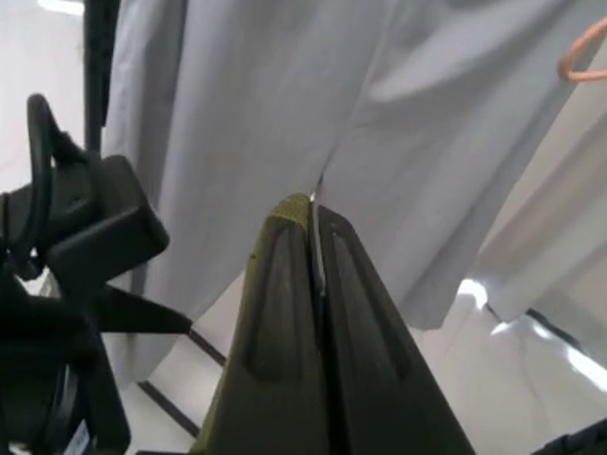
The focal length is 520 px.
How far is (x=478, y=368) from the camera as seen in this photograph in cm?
125.1

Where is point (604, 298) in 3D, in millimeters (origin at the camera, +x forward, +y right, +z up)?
(1239, 692, -165)

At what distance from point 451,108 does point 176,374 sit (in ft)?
2.399

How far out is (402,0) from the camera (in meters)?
0.435

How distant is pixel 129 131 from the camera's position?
16.04 inches

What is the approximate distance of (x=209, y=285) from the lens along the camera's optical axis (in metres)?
0.624

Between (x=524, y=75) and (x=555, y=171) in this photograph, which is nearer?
(x=524, y=75)

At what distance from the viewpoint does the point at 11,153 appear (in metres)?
1.201

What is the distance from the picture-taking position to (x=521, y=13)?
469mm

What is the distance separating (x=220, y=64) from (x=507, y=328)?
1.186 meters

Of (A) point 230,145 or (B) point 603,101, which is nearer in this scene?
(A) point 230,145

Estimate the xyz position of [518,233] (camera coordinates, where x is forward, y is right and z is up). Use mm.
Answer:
(1225, 490, -13)

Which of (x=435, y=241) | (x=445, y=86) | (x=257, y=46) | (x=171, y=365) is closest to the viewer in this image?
(x=257, y=46)

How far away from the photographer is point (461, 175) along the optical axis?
0.594 metres

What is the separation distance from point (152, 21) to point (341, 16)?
153 mm

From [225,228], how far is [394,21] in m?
0.266

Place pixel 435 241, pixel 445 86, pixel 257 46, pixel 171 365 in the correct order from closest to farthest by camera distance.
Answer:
pixel 257 46 < pixel 445 86 < pixel 435 241 < pixel 171 365

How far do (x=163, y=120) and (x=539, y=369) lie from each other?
1.214 meters

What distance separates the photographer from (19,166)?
1.194m

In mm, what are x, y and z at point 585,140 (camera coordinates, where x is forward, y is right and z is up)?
(1055, 550, 170)

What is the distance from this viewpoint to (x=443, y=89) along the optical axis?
51.8cm

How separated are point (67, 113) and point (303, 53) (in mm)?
1146

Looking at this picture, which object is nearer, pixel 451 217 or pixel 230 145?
pixel 230 145
